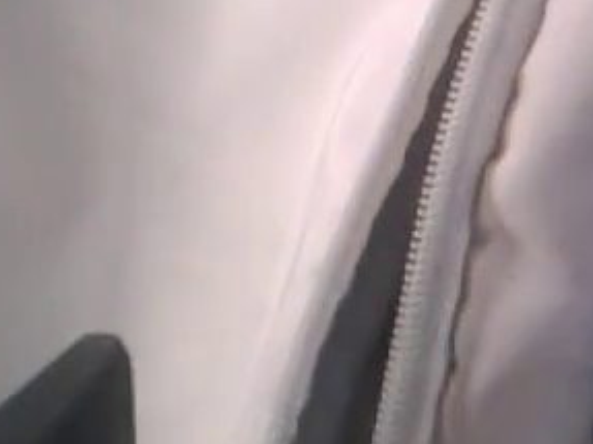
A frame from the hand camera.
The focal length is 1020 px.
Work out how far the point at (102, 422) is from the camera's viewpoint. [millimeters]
108 mm
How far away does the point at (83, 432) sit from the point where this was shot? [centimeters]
10.2 cm
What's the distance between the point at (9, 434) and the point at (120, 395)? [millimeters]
21 mm
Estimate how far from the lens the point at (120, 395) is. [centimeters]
11.5 cm
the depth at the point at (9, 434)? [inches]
3.7 in
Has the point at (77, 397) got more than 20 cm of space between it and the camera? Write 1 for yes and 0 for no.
0
